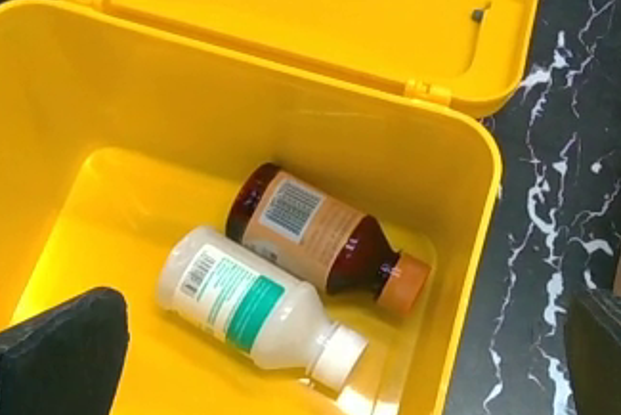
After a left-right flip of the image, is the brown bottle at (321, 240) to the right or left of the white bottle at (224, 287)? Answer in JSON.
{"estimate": "left"}
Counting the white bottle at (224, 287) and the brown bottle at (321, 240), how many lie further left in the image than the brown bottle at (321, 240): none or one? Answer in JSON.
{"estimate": "one"}
